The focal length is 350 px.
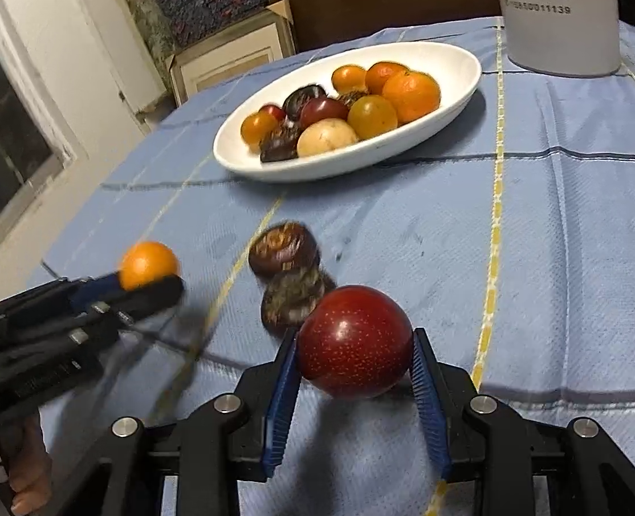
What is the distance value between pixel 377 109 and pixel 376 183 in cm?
5.5

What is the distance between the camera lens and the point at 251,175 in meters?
0.251

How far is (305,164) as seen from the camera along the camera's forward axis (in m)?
0.218

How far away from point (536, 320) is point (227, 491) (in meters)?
0.135

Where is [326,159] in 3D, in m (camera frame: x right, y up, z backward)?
(0.005, 0.061, -0.213)

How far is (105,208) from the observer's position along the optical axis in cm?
44.0

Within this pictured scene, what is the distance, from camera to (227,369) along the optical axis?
0.589 feet

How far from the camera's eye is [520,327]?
0.429 feet

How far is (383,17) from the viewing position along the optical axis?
92.0cm

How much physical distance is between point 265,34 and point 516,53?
105.0 centimetres

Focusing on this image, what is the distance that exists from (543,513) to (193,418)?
0.118m

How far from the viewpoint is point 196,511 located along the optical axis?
0.049m

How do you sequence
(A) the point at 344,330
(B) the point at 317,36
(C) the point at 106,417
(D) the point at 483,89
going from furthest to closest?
(B) the point at 317,36 > (D) the point at 483,89 > (C) the point at 106,417 > (A) the point at 344,330

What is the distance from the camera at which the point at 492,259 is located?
0.160m

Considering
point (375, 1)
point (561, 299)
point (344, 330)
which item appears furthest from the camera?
point (375, 1)

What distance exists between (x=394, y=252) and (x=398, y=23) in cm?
105.8

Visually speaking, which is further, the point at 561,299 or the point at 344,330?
the point at 561,299

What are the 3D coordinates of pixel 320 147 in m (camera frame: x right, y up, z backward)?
(0.001, 0.073, -0.226)

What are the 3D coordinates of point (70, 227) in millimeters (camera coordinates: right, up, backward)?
(-401, 46, -464)

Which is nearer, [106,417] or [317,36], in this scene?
[106,417]

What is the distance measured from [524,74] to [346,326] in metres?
0.333

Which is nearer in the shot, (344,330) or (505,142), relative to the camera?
(344,330)

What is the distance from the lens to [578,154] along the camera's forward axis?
0.179 meters
